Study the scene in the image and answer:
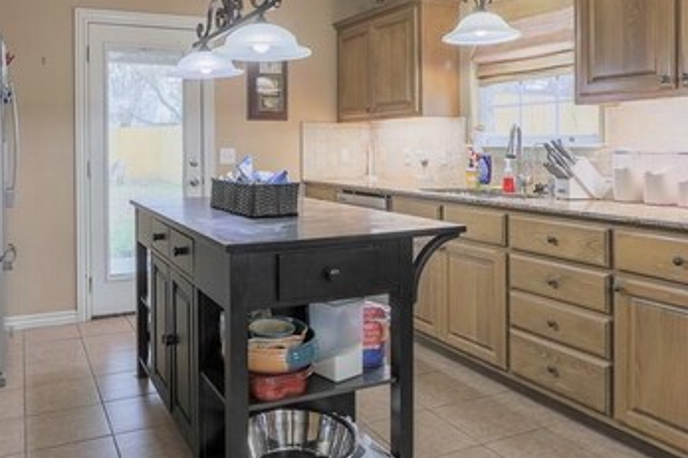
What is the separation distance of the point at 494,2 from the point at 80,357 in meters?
3.31

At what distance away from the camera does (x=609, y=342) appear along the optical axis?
265 centimetres

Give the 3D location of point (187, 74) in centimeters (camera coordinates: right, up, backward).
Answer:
(-72, 71, -268)

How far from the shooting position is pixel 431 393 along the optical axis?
124 inches

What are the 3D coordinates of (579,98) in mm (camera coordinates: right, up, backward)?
(1117, 639, -3016)

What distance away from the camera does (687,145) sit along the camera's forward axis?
115 inches

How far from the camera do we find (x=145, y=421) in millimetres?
2735

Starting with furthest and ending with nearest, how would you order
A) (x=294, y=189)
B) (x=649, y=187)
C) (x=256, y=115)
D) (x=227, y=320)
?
(x=256, y=115)
(x=649, y=187)
(x=294, y=189)
(x=227, y=320)

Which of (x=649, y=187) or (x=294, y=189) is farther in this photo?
(x=649, y=187)

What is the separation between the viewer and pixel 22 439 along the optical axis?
2.52m

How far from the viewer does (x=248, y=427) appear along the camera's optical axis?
78.9 inches

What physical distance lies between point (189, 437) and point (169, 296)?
1.79 ft

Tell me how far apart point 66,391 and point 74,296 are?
1.27 metres

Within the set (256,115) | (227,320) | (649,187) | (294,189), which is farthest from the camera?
(256,115)

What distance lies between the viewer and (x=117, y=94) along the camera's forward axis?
13.5ft

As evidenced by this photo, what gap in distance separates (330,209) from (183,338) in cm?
78

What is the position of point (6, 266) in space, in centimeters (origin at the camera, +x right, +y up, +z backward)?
(-184, -21, -317)

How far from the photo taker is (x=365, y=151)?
5160mm

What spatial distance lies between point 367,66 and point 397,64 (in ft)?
1.27

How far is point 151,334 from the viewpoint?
294 cm

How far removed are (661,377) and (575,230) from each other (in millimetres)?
619

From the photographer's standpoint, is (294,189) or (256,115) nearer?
(294,189)

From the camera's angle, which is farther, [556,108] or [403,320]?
[556,108]
